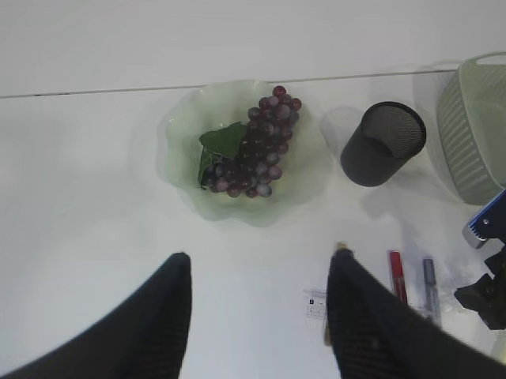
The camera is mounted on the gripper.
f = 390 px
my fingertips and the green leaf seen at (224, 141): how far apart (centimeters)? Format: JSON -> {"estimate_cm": 41.1}
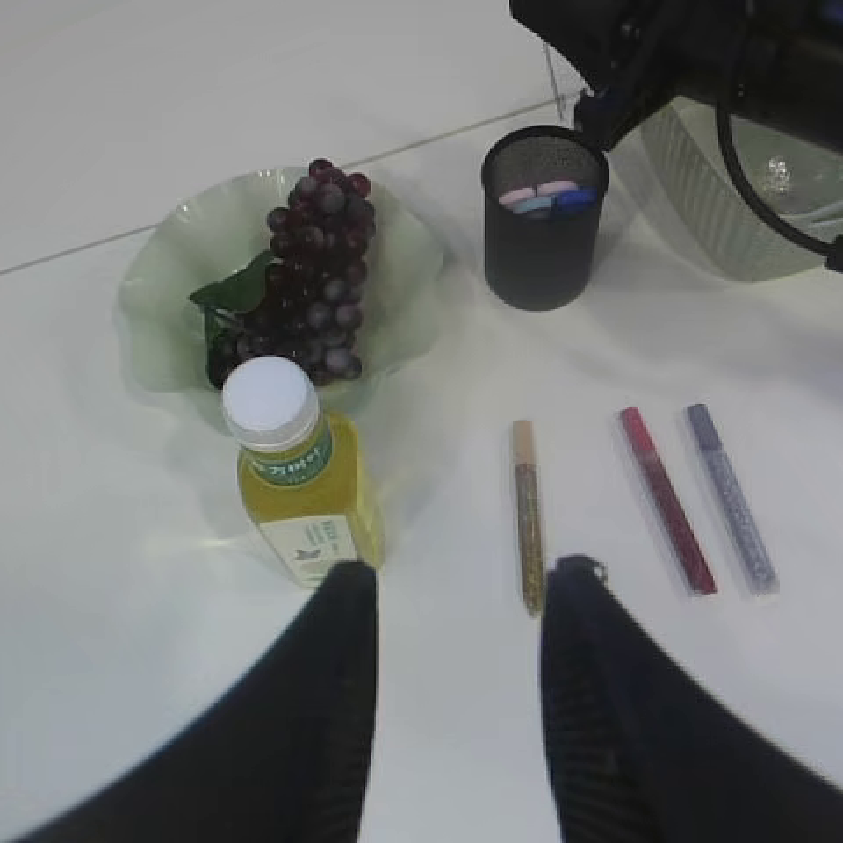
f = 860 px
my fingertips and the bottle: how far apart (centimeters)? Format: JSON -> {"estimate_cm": 30.1}
